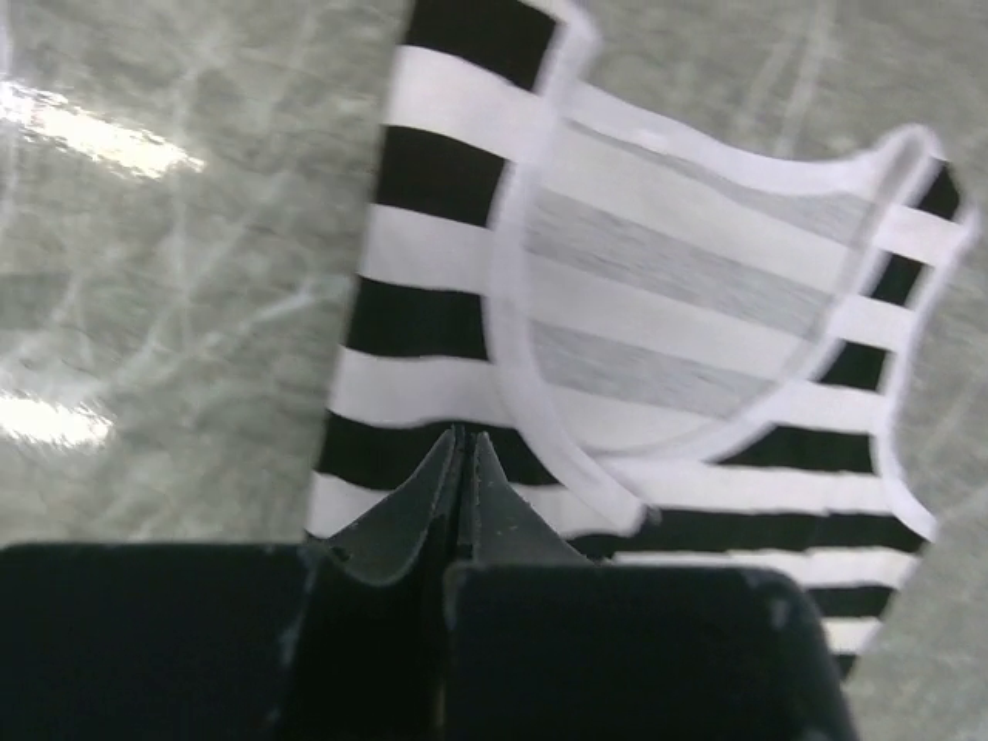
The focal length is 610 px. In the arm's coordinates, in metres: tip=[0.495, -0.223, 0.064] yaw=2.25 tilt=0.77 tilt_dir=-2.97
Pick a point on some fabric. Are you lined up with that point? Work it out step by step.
Fabric: pixel (673, 317)
Where the gripper would land if it went straight down: (418, 406)
Gap right in the picture ≈ 0.093 m
Gap up in the picture ≈ 0.023 m
Picture right, in the arm's axes = (cos(yaw), sin(yaw)) = (cos(2.25), sin(2.25)) = (-0.628, 0.778)
Picture up, in the arm's axes = (-sin(yaw), cos(yaw)) = (-0.778, -0.628)
Move = gap right × picture right + gap up × picture up = 0.093 × (-0.628, 0.778) + 0.023 × (-0.778, -0.628) = (-0.076, 0.058) m
Target = tip + move = (0.495, -0.223) + (-0.076, 0.058) = (0.419, -0.165) m
Distance to move = √((-0.076)² + 0.058²) = 0.096 m
Lined up (within 0.02 m)? 0.096 ≥ 0.02, so no
